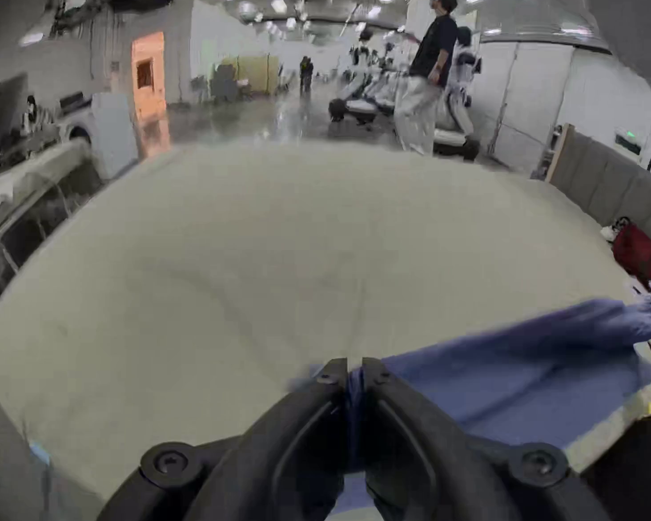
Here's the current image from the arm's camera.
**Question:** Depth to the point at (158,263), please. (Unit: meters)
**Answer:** 0.391m.

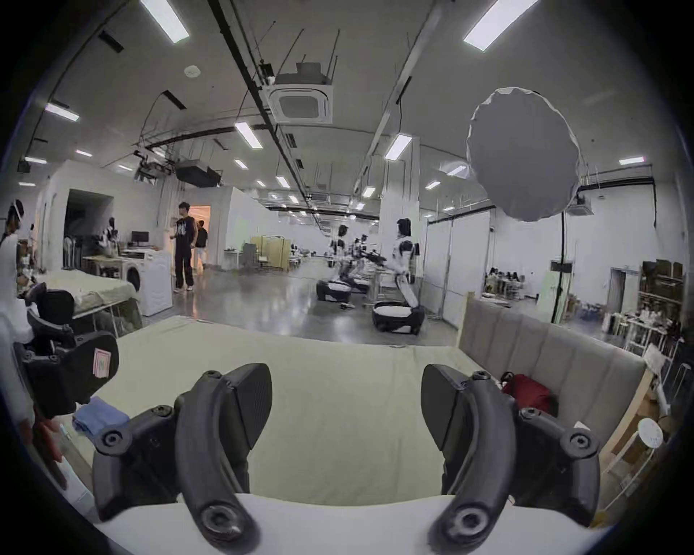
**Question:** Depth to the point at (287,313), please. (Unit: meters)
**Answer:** 3.144m.

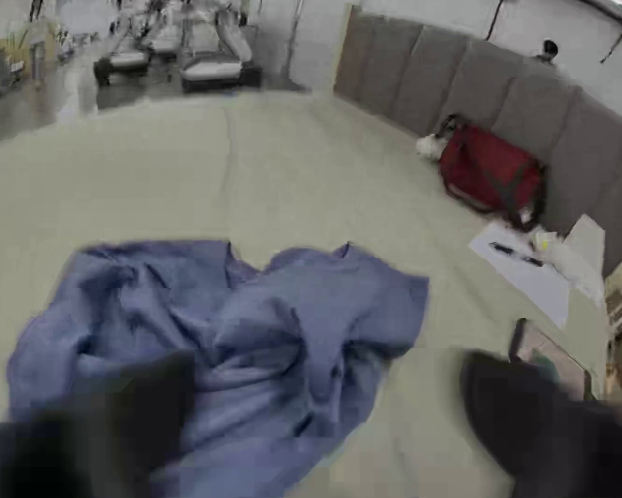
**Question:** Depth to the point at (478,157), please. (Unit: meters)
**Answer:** 0.481m.

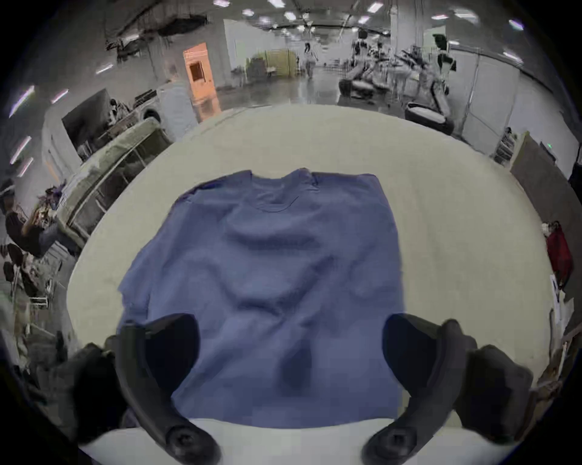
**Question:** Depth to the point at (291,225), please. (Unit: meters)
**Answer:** 0.233m.

